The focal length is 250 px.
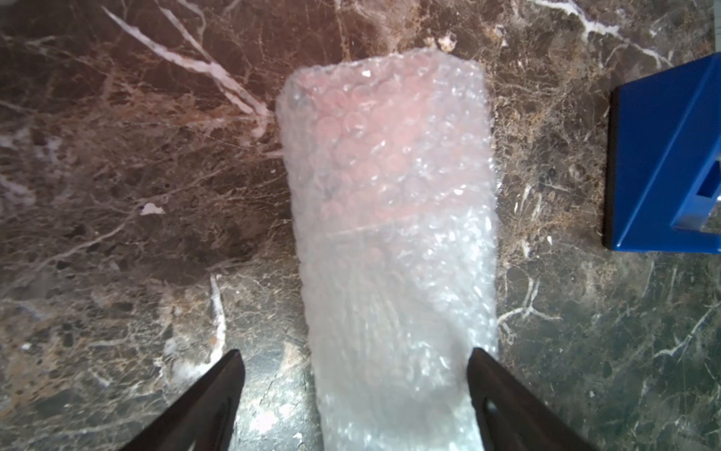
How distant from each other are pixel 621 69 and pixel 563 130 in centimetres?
11.0

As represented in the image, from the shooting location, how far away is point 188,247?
0.417 ft

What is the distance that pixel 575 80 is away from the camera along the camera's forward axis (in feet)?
0.745

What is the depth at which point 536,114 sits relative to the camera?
0.211 m

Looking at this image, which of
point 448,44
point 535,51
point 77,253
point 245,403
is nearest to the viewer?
point 77,253

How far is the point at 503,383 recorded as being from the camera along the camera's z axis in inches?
2.92

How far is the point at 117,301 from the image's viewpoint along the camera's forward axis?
0.117 m

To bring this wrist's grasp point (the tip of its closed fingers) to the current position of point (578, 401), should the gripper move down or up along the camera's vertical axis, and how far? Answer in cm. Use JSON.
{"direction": "down", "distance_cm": 11.0}

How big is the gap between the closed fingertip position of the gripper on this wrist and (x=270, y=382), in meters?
0.074

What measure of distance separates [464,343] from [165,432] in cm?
11.2

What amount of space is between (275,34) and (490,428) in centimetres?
19.1

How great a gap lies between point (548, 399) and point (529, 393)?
8.66 inches

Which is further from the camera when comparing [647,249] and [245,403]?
[647,249]

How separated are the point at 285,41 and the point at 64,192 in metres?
0.125

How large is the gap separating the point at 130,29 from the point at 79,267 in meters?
0.105

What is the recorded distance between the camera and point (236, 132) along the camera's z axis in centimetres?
13.4

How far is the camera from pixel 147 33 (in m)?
0.120

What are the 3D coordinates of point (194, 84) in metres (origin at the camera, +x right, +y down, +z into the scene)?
(-0.081, -0.064, 0.127)

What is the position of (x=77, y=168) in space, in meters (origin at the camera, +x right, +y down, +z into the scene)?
(-0.123, -0.021, 0.112)

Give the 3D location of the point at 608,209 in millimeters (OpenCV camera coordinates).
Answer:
(245, -9, 242)

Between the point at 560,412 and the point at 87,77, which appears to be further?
the point at 560,412

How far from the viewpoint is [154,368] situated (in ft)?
0.402

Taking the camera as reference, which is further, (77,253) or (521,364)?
(521,364)

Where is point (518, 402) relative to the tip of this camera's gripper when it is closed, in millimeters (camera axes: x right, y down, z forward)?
(44, -4, -28)

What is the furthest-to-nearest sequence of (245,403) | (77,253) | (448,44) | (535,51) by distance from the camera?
(535,51), (448,44), (245,403), (77,253)

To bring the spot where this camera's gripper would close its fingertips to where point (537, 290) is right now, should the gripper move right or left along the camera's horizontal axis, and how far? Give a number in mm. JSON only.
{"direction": "right", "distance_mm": 156}

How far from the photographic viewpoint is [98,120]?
11.4 centimetres
